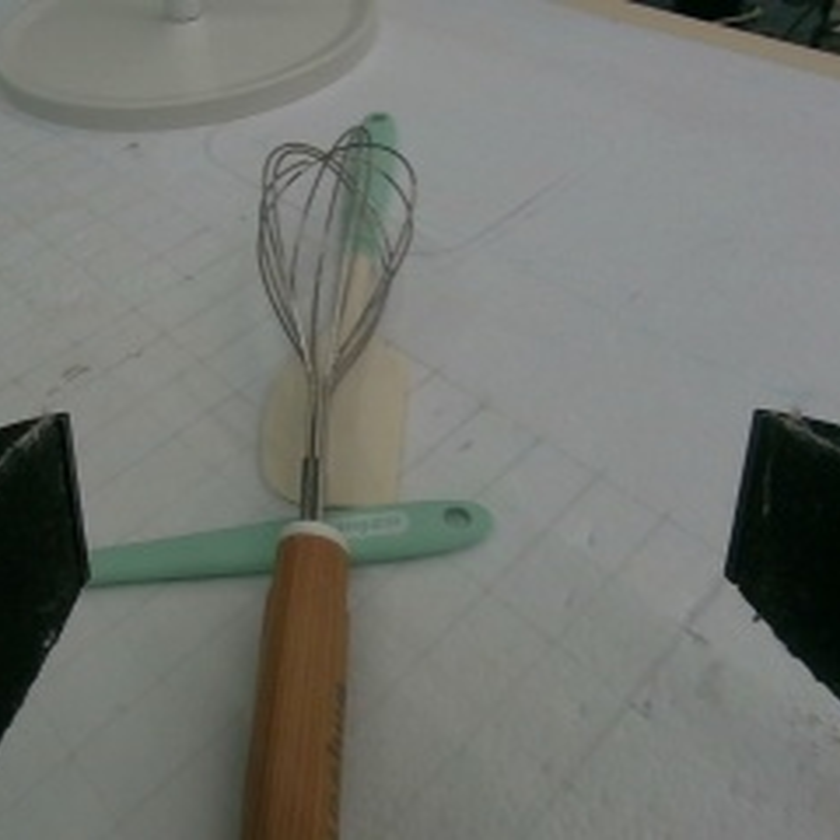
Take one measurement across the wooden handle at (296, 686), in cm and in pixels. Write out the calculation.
True span ≈ 1.7 cm
Opposite edges: (261, 685), (345, 689)
Span in the image = √((345 − 261)² + (689 − 685)²) = 84 px
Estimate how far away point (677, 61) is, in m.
0.360
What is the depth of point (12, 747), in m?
0.167
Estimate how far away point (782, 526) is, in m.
0.087
